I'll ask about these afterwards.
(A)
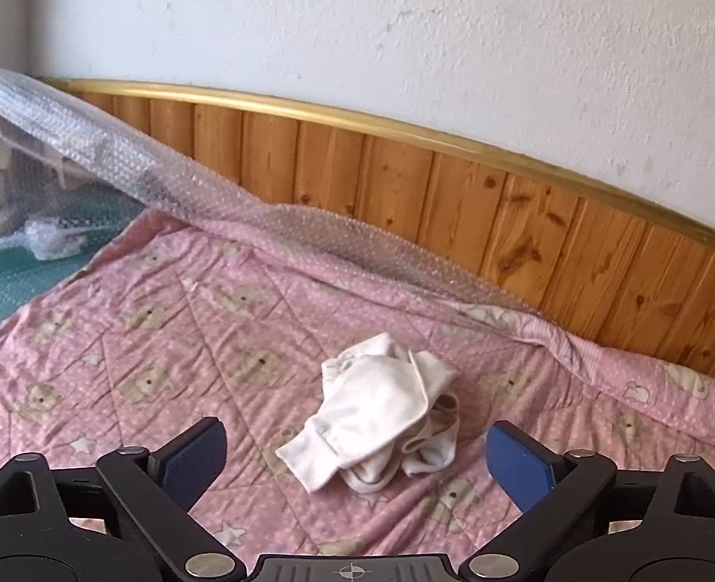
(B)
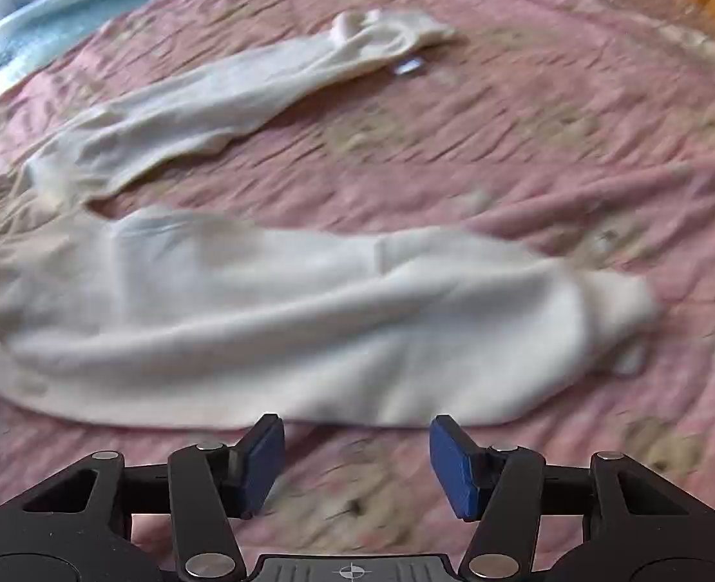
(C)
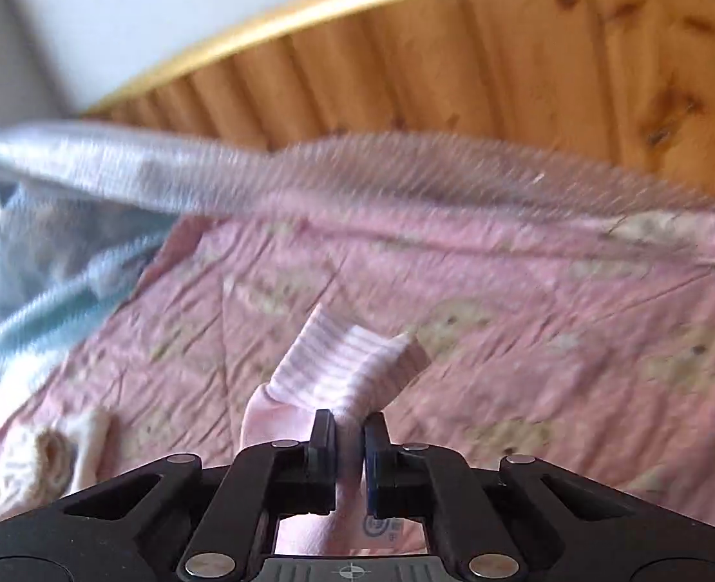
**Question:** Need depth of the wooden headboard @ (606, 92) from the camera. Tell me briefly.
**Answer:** 0.283 meters.

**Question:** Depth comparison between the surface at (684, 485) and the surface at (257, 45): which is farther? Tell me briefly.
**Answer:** The surface at (257, 45) is the farther one.

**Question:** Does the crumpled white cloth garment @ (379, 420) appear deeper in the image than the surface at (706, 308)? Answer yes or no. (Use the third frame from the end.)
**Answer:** no

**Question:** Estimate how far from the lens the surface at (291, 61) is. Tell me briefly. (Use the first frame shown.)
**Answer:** Somewhere near 0.579 meters.

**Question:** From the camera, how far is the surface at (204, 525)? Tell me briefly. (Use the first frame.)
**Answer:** 0.357 meters or so.

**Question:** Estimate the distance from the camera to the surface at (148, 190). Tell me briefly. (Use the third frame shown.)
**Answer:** The depth is 0.491 meters.

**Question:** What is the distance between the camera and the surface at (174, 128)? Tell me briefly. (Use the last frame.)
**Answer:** I'd say 0.610 meters.

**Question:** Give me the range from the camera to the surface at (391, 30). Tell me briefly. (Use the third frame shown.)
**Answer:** 0.347 meters or so.

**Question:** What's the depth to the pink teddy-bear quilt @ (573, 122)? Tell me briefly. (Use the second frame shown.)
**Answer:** Roughly 0.291 meters from the viewpoint.

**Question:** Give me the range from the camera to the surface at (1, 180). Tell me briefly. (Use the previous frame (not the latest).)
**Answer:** I'd say 0.324 meters.

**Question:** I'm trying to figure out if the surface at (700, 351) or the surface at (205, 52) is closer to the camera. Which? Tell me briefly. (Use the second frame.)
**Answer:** The surface at (700, 351) sits closer.

